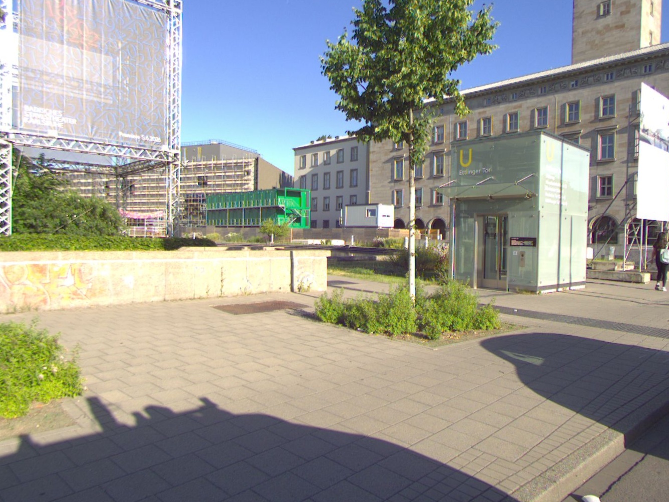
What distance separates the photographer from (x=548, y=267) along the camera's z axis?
13.8 metres

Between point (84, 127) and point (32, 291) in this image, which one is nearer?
point (32, 291)

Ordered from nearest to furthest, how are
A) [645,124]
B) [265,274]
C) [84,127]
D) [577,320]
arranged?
1. [577,320]
2. [265,274]
3. [84,127]
4. [645,124]

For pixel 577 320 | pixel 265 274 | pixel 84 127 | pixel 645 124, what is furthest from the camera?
pixel 645 124

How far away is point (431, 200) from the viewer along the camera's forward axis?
70.2 metres

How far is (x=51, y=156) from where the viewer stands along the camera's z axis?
1847cm

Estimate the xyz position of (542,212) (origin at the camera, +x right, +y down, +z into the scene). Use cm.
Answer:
(550, -99, 1334)

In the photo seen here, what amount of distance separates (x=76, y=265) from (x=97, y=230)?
7.31m

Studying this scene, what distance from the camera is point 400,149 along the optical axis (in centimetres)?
7407

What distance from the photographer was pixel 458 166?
15193 mm

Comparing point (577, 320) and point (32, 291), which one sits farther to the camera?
point (577, 320)

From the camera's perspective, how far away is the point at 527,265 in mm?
13670

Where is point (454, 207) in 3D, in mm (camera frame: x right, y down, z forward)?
(3641, -1277, 15182)

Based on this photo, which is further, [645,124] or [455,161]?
[645,124]

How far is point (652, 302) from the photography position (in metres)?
12.0

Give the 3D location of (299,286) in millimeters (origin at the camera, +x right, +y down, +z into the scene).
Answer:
(-821, 786, 11617)

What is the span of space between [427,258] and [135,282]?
12773 millimetres

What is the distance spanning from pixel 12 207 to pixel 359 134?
1172 cm

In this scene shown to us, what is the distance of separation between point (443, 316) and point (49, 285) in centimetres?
633

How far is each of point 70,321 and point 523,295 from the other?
9.94m

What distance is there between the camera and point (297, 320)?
25.7ft

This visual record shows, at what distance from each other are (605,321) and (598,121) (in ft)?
175

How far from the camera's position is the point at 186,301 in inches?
363
